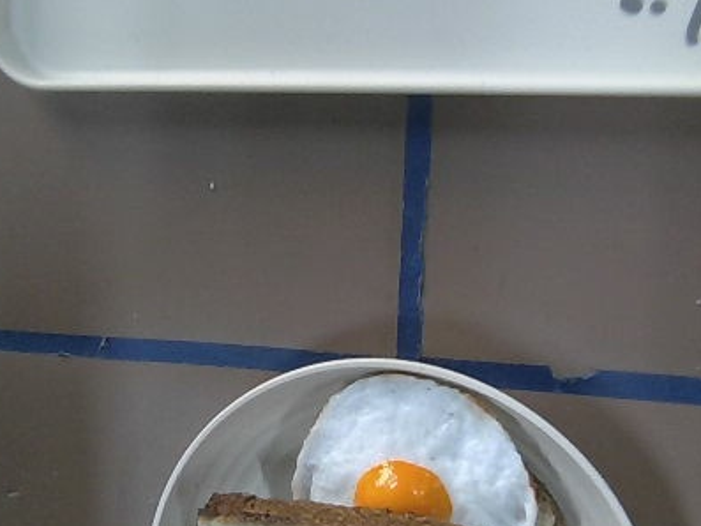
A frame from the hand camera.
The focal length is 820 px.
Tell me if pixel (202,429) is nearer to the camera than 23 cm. no
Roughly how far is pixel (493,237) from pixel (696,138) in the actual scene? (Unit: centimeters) approx 7.7 cm
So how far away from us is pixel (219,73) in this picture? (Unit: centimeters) Approximately 34.0 cm.
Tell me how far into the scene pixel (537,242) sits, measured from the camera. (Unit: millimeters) It's roughly 304 mm from the lens.
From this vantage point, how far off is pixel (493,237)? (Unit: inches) About 12.2 in from the camera.
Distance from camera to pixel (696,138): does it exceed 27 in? no
